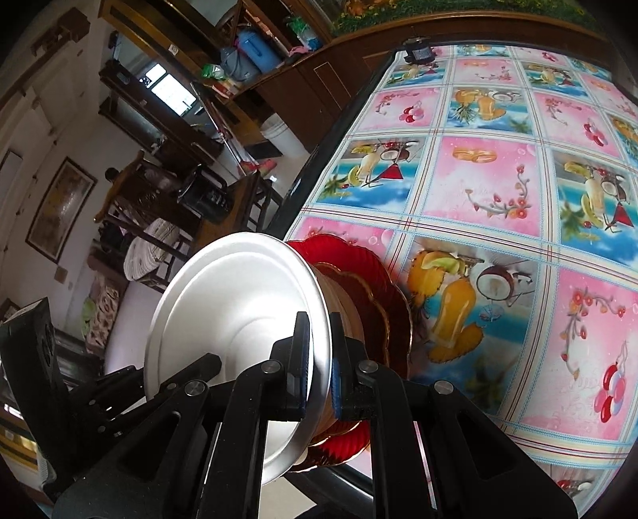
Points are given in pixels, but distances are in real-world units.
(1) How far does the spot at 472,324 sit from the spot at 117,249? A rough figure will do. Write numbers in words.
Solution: Four hundred fourteen centimetres.
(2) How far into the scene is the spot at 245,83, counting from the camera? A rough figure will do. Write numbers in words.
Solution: One hundred thirty-six centimetres.
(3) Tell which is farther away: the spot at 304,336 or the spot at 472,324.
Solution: The spot at 472,324.
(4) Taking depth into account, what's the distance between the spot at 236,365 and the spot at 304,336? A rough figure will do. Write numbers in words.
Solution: Ten centimetres.
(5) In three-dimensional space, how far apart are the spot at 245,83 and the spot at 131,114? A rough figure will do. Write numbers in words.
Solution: Three hundred thirty-eight centimetres.
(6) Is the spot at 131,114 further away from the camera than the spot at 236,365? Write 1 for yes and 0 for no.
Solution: 1
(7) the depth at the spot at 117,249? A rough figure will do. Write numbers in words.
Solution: Two hundred eighty-four centimetres.
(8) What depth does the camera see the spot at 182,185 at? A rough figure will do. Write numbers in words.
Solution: Ninety-three centimetres.
